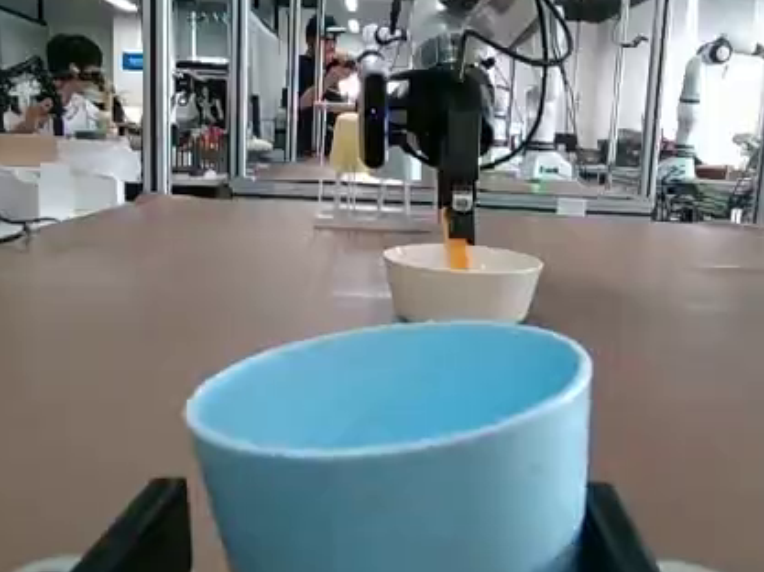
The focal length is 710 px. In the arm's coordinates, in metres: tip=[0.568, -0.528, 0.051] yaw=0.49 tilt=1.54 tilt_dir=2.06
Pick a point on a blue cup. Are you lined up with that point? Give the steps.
Blue cup: at (387, 565)
Going straight down, the gripper lands: below the picture
Offset right in the picture ≈ 0.003 m
Offset up in the picture ≈ -0.049 m (measured in the arm's xy plane; from this camera angle, the point appears above the landing spot)
Picture right, in the arm's axes = (cos(yaw), sin(yaw)) = (cos(0.49), sin(0.49)) = (0.882, 0.471)
Picture up, in the arm's axes = (-sin(yaw), cos(yaw)) = (-0.471, 0.882)
Move = offset right * picture right + offset up * picture up = 0.003 * (0.882, 0.471) + (-0.049) * (-0.471, 0.882) = (0.026, -0.042) m
New position = tip + move = (0.568, -0.528) + (0.026, -0.042) = (0.594, -0.570) m
Distance to move = sqrt(0.026^2 + (-0.042)^2) = 0.049 m
Lined up (within 0.02 m)? 0.049 >= 0.02, so no
